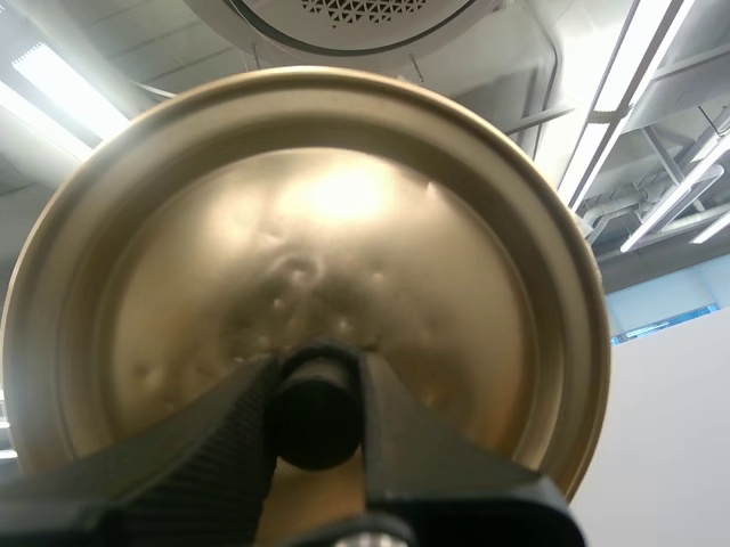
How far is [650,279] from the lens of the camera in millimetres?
3946

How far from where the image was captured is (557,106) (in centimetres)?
177.3

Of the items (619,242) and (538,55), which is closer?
(538,55)

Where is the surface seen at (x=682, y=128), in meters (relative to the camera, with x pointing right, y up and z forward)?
(1.990, 0.927, 2.821)

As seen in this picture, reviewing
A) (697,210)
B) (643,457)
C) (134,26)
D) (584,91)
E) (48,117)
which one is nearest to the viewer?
(643,457)

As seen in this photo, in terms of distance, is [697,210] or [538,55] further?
[697,210]

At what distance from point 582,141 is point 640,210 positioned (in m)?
1.900

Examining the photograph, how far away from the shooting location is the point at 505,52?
4.963 ft

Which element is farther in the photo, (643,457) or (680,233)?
(680,233)

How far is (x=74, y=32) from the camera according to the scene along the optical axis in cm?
130.9

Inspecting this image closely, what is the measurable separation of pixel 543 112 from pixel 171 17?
1378 millimetres

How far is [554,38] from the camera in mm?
1491

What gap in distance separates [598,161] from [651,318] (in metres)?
2.631

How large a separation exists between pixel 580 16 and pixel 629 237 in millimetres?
2698

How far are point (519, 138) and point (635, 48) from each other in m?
0.561

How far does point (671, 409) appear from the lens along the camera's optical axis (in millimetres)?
399

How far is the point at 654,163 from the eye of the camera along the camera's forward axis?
304.2 cm

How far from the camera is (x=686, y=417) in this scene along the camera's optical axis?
39.5 centimetres

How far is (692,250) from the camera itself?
3.946 meters

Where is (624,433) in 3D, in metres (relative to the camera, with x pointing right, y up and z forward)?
(0.231, -0.149, 0.404)

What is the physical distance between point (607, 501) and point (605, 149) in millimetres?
1903

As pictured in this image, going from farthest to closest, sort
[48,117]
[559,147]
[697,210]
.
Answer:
[697,210] → [559,147] → [48,117]

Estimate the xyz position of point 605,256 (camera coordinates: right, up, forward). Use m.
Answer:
(2.051, 0.135, 3.899)
